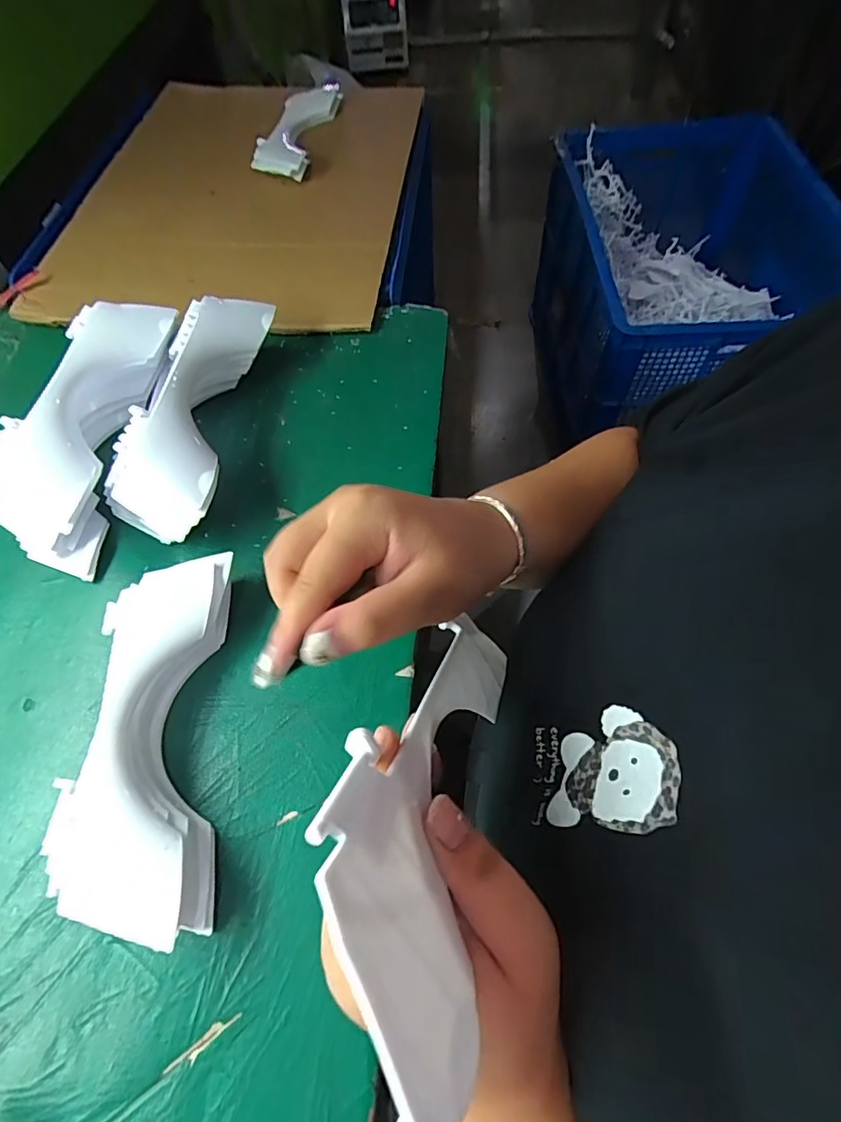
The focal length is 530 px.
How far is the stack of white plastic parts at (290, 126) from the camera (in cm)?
77.6
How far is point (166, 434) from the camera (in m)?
0.47
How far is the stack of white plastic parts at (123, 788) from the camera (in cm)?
38.8
